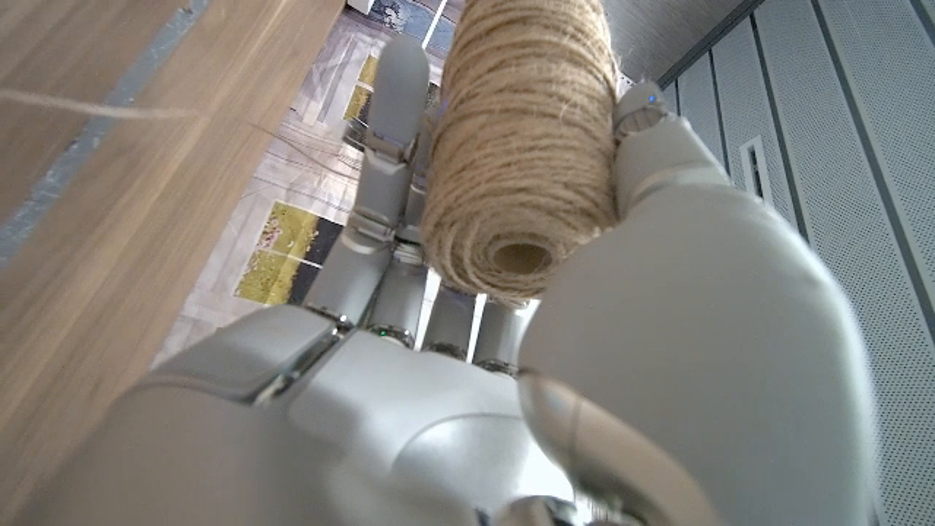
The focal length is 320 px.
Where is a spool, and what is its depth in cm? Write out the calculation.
Location: (526, 133)
Opposite edges: (432, 147), (614, 154)
Apparent size = √((614 − 432)² + (154 − 147)²) = 182 px
True size ≈ 5.1 cm
Depth = focal length × true size ÷ apparent size = 320 × 5.1 ÷ 182 = 9.0 cm
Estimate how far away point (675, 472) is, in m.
0.041
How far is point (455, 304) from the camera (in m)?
0.125
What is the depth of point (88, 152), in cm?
23.0
